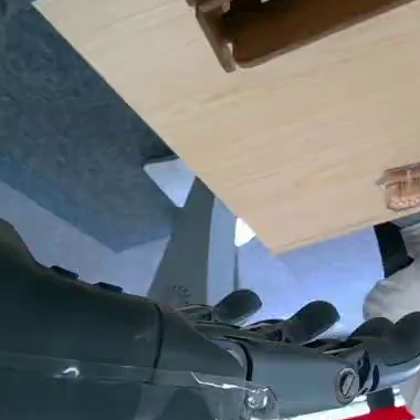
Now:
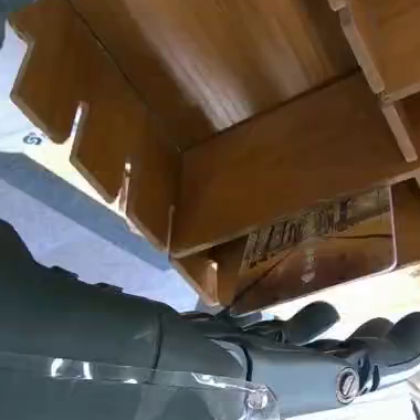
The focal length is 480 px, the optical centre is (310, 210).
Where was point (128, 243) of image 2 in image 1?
[86, 227]
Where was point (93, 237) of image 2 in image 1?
[49, 220]
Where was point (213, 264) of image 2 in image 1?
[228, 44]
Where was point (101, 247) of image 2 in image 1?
[57, 231]
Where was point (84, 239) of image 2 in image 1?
[39, 222]
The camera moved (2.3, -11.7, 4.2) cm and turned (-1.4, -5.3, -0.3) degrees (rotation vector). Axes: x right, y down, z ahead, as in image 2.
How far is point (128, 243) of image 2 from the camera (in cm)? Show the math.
Match in image 1: (86, 227)
Lens distortion: small
Corrected for the turn = (86, 227) rotated by (1.4, 5.3, 0.3) degrees = (138, 214)
Disparity in y = 214 - 243 = -29 px
Pixels from centre = 214 - 210 = 4 px
Depth = (focal length * move down - pixels from centre * move ahead) / disparity = (480 * (-11.7) - 4 * 4.2) / (-29) = (-5616 - 16.8) / (-29) = -5632.8 / (-29) = 194.2 cm
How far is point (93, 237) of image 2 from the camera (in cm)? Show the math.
Match in image 1: (49, 220)
Lens distortion: small
Corrected for the turn = (49, 220) rotated by (1.4, 5.3, 0.3) degrees = (104, 207)
Disparity in y = 207 - 237 = -30 px
Pixels from centre = 207 - 210 = -3 px
Depth = (focal length * move down - pixels from centre * move ahead) / disparity = (480 * (-11.7) - (-3) * 4.2) / (-30) = (-5616 - (-12.6)) / (-30) = -5603.4 / (-30) = 186.8 cm
